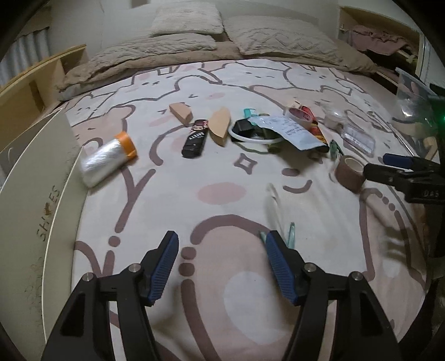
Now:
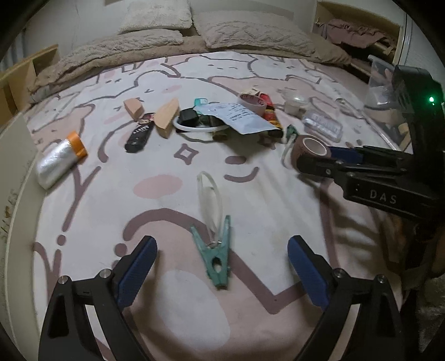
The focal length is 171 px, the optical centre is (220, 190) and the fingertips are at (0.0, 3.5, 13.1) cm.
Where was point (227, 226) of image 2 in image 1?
[293, 232]
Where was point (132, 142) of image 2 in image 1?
[190, 148]
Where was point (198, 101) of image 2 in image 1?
[249, 111]
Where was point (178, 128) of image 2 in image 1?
[235, 137]
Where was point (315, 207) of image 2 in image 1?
[356, 217]
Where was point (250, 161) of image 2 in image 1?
[303, 174]
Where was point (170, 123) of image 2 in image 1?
[226, 132]
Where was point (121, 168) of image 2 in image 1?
[179, 172]
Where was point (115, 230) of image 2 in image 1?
[182, 234]
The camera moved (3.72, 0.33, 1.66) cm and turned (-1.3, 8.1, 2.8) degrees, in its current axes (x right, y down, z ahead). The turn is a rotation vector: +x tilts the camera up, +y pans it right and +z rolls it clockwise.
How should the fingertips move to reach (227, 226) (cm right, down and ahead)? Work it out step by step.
Match in image 1: (293, 232)
Lens distortion: too large to triangulate
Depth by eye ≈ 13.0 cm
Right of the camera = (x - centre x) * depth / focal length = (227 - 220) * 13.0 / 171 = 0.5 cm
Down from the camera = (y - centre y) * depth / focal length = (226 - 190) * 13.0 / 171 = 2.7 cm
From the fingertips = (right, down, depth) - fingertips = (0.5, 2.7, 13.0) - (0.0, 3.5, 13.1) = (0.5, -0.8, -0.1) cm
Would closing now pinch that exact spot? yes
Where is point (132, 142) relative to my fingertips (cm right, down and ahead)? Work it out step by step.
Match in image 1: (190, 148)
Lens distortion: too large to triangulate
Depth by eye ≈ 18.3 cm
Right of the camera ≈ -10.7 cm
Down from the camera ≈ -5.9 cm
From the fingertips = (right, down, depth) - fingertips = (-10.7, -5.9, 18.3) - (0.0, 3.5, 13.1) = (-10.7, -9.4, 5.2) cm
Would closing now pinch that exact spot? no
